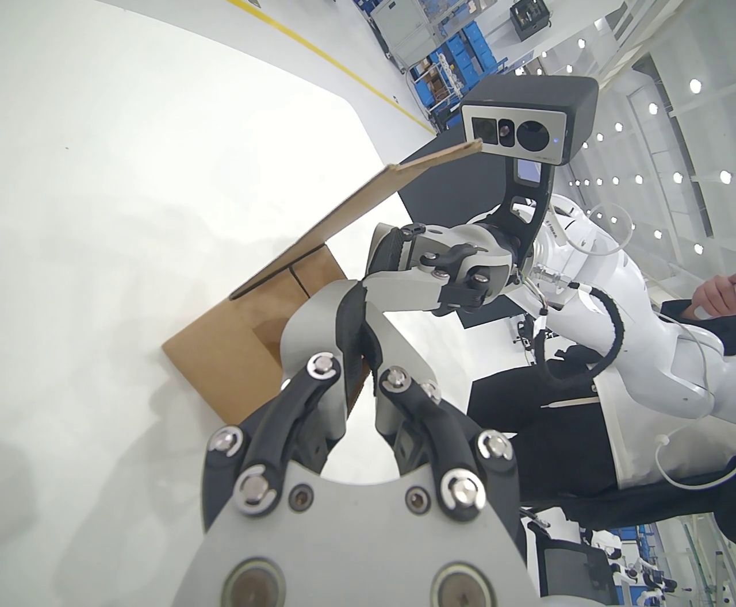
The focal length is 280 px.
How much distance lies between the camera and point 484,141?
0.168 m

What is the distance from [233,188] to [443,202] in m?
0.944

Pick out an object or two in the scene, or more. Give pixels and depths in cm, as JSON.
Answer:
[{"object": "cardboard wall", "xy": [230, 345], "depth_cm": 14.5}]

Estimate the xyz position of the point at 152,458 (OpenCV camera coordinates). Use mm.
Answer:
(-104, 76, 132)

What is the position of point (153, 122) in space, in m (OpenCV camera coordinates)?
(-0.155, -0.139, 0.194)

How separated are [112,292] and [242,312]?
0.250ft

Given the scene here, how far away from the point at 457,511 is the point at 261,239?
23.7cm

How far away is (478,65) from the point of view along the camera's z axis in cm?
523.1

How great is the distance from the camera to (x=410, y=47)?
457.5 cm

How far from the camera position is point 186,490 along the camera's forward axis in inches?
5.42

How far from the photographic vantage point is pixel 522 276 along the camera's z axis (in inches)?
8.99

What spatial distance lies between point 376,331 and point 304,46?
2.935 metres

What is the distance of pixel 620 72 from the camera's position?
4573 mm

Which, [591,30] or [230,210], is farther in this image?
[591,30]

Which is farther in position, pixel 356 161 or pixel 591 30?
pixel 591 30

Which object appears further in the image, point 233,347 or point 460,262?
point 460,262

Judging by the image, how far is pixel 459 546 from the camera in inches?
1.94

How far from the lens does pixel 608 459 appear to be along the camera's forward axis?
553mm
